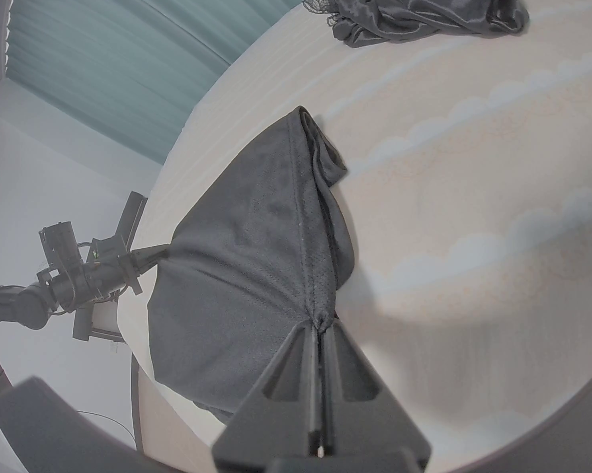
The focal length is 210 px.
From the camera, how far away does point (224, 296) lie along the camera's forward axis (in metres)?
0.164

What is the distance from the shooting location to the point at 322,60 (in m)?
0.214

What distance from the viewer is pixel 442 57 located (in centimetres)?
9.7

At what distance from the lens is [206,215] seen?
8.42 inches

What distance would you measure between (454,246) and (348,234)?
0.055 m

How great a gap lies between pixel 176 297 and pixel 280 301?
0.562 feet

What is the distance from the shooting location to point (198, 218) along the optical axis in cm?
22.4

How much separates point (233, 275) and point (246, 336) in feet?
0.154

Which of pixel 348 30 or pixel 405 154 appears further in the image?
pixel 348 30

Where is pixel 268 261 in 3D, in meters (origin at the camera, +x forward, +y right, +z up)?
(0.138, -0.018, -0.017)

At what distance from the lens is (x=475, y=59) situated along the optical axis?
7.9 centimetres

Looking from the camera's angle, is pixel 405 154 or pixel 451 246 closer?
pixel 451 246

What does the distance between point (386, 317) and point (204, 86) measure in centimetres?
195.0

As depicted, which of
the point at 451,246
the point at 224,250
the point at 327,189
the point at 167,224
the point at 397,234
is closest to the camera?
the point at 451,246

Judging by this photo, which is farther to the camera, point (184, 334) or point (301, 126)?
point (184, 334)

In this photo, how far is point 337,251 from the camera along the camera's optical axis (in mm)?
110

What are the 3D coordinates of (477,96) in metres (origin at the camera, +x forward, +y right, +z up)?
(0.078, 0.108, 0.081)

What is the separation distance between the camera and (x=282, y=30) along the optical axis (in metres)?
0.489

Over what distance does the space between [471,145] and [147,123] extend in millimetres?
2492

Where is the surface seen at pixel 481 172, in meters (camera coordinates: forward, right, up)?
(0.074, 0.090, 0.029)

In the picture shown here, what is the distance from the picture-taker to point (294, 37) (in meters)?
0.353

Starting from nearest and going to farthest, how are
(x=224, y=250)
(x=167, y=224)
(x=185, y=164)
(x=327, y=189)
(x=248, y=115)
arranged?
(x=327, y=189), (x=224, y=250), (x=248, y=115), (x=167, y=224), (x=185, y=164)

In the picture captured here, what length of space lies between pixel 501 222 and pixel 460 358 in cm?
6.1
